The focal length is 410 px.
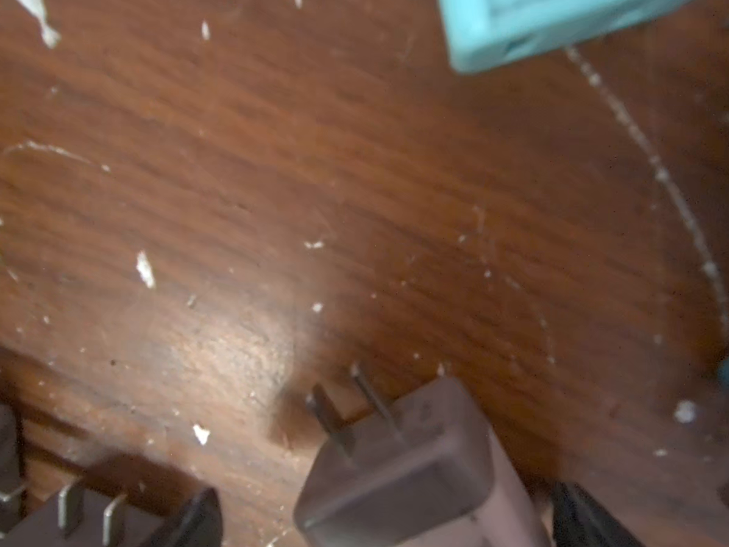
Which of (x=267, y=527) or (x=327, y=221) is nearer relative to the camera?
(x=327, y=221)

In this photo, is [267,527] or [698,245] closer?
[698,245]

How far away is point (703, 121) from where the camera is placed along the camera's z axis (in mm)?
78

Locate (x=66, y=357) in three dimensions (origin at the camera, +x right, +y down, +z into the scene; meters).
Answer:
(-0.085, 0.023, 0.116)

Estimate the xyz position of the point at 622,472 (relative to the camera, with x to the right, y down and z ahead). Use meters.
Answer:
(0.061, 0.044, 0.097)

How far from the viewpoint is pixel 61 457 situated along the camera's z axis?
126 mm

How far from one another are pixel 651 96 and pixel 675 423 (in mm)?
66

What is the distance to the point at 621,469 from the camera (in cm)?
9.7

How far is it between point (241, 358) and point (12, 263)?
69 mm

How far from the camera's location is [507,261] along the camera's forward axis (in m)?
0.090

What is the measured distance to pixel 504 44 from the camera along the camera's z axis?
6.2 cm

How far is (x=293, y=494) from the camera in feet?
0.376

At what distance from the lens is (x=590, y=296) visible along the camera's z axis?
8.8 centimetres

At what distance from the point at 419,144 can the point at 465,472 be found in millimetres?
61

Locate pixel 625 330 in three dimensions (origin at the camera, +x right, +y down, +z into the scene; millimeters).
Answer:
(56, 12, 89)

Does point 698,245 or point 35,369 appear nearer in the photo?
point 698,245

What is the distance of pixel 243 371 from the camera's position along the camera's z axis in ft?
0.353

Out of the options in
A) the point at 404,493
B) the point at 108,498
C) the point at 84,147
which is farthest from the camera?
the point at 108,498

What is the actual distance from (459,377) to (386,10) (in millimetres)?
76

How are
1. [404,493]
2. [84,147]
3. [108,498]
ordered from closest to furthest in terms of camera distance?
1. [404,493]
2. [84,147]
3. [108,498]

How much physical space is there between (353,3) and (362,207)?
3.8 cm

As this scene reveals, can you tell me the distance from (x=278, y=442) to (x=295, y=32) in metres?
0.094

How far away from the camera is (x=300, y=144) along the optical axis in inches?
3.60
